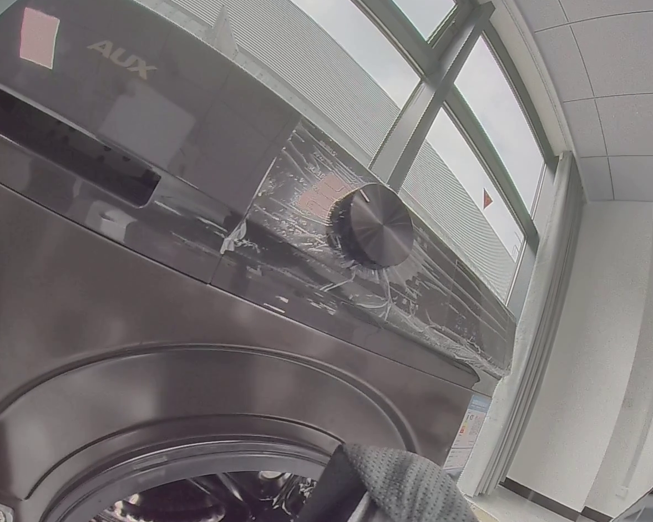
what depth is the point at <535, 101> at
The camera is 180.2 cm from the point at <535, 101>.
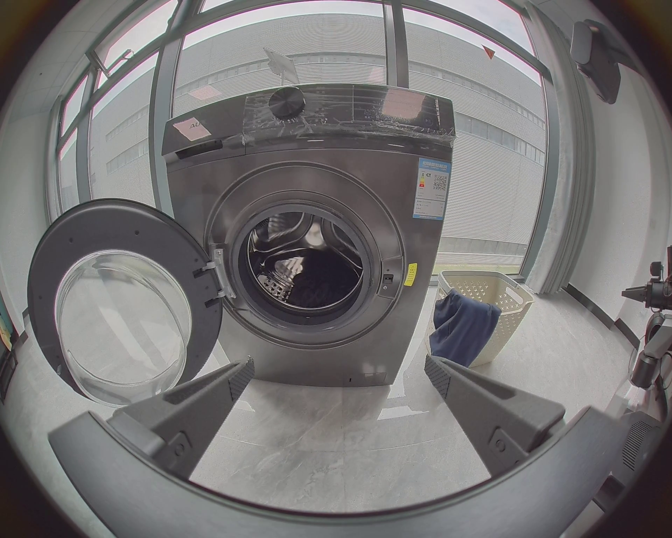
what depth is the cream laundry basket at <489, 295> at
The camera is 70.7 cm from the cream laundry basket at <489, 295>.
